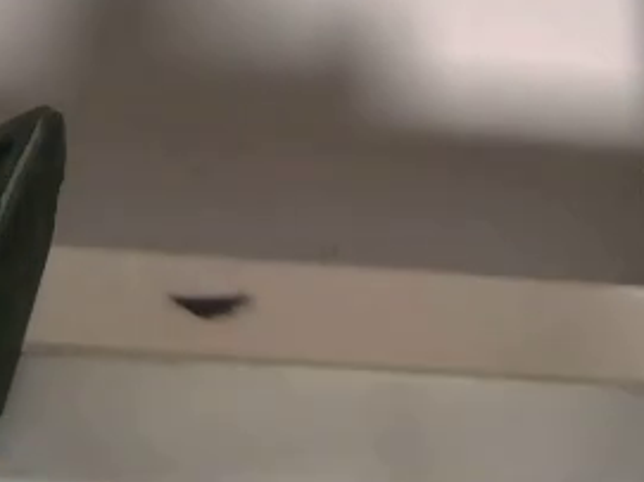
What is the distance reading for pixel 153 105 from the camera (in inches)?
11.42

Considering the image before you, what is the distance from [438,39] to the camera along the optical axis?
0.291 m

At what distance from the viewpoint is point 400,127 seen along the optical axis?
0.289 meters

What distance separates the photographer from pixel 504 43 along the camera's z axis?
0.961 feet

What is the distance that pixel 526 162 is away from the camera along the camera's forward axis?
11.68 inches

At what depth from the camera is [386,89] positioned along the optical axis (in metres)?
0.287

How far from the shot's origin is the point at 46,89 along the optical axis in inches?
11.09

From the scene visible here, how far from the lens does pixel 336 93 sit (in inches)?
11.22
